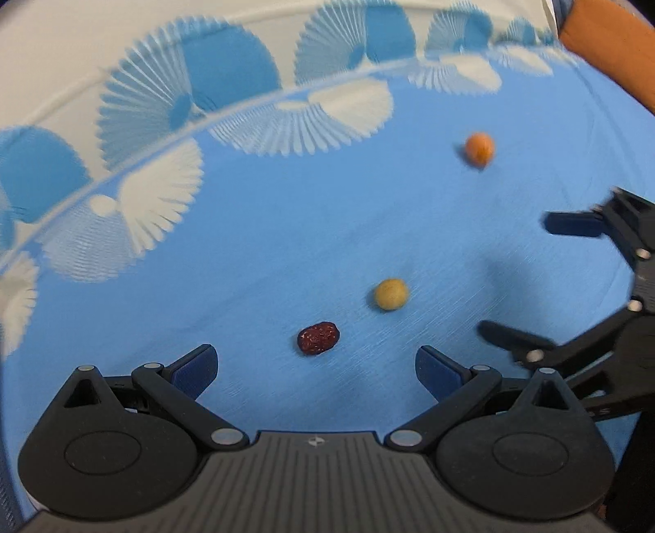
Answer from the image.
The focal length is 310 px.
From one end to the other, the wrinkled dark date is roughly 0.032 metres.
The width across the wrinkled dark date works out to 0.021 metres.
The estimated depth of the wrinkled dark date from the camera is 0.218 metres.
